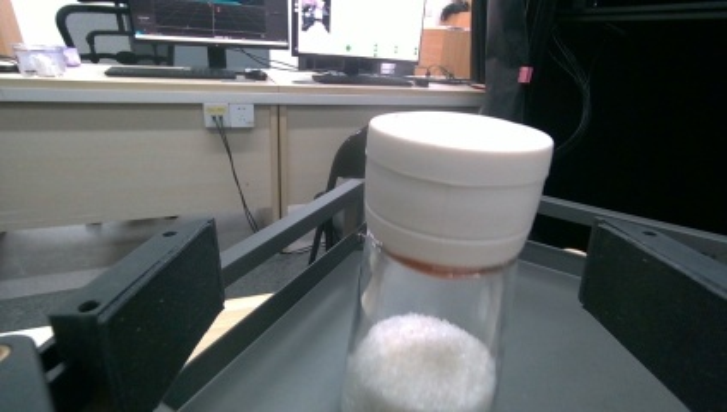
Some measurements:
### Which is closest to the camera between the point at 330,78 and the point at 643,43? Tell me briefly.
The point at 643,43, I think.

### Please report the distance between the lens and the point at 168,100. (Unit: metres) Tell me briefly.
Roughly 1.28 metres.

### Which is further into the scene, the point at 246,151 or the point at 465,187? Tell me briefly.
The point at 246,151.

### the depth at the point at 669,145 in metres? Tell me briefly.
I'd estimate 1.20 metres.

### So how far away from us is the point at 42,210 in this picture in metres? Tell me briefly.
Looks like 1.29 metres.

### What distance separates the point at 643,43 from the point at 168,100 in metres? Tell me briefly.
approx 1.60 metres

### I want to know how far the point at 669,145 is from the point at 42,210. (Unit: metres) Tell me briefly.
roughly 2.13 metres

